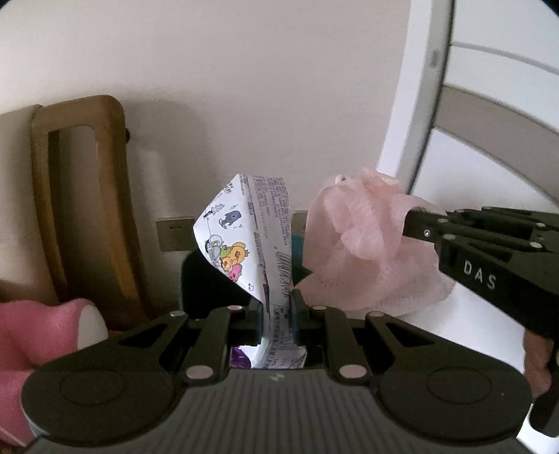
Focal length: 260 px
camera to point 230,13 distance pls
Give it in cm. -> Depth: 29.2 cm.
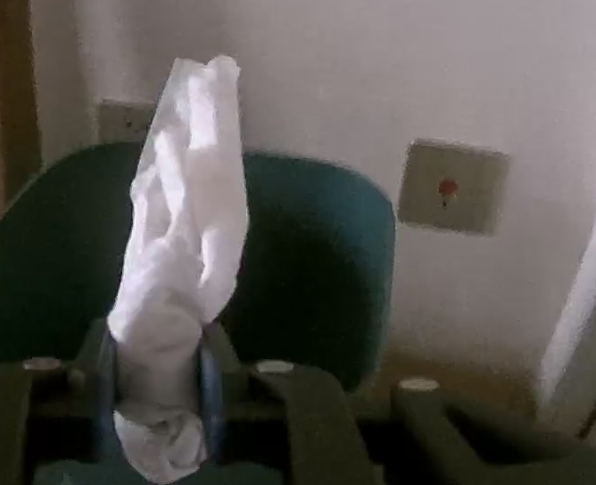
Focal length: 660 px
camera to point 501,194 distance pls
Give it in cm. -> Depth: 56.6 cm.
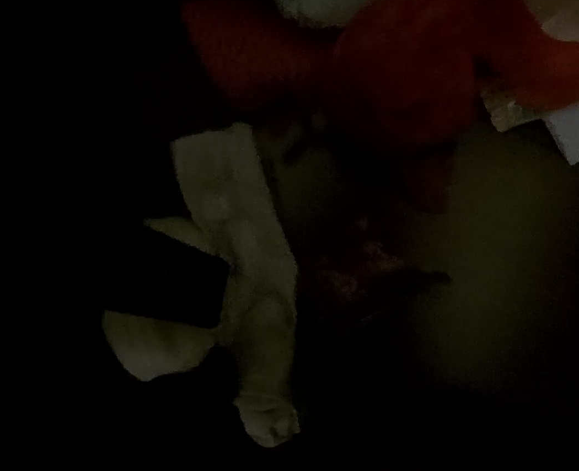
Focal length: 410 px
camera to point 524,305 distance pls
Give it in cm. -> Depth: 17.6 cm.
